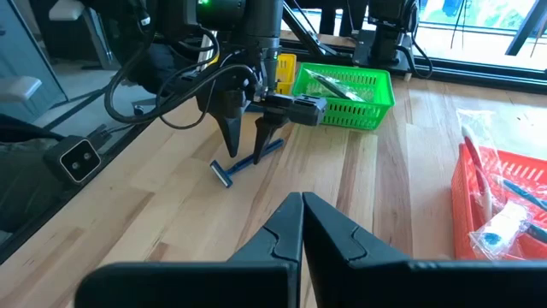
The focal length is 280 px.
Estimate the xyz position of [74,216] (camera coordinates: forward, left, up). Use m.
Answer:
(0.323, 0.241, -0.073)

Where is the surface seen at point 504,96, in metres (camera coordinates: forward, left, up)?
(0.531, -0.439, 0.112)

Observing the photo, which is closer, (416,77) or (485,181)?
(485,181)

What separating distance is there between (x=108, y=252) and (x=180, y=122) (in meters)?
0.231

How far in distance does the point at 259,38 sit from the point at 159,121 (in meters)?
0.260

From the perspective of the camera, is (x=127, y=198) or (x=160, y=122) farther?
(x=160, y=122)

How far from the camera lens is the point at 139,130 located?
44.2cm

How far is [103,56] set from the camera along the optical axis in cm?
237.6

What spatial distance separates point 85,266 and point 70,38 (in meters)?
2.882

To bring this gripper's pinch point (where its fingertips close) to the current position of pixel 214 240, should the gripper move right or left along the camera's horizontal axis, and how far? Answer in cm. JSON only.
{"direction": "left", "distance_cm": 8.1}

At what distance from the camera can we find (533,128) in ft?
1.492

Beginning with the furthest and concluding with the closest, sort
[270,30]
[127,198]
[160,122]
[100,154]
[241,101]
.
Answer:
[160,122] → [100,154] → [127,198] → [270,30] → [241,101]

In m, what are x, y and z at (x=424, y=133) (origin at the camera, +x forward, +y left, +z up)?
(0.445, -0.236, 0.034)

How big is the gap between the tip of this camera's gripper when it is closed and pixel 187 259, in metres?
0.225

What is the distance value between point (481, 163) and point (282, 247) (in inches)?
13.47

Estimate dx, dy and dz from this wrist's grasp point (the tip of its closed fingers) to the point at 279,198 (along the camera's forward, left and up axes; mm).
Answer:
(237, 10, -36)

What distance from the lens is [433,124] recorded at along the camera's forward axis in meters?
0.463

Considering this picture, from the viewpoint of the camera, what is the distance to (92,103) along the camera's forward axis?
2.016m

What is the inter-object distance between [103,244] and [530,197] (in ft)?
1.520

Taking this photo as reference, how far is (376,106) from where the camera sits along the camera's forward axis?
0.409 meters

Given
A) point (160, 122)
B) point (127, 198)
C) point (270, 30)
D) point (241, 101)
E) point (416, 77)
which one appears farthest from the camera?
point (416, 77)

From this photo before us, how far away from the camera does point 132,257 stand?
0.942 ft

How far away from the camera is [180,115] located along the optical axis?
0.474 metres

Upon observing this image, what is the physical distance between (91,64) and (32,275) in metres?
2.802

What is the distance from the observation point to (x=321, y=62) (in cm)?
61.6

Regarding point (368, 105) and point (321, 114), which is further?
point (368, 105)

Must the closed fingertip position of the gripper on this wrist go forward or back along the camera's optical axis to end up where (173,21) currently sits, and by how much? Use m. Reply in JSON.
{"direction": "forward", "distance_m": 0.124}
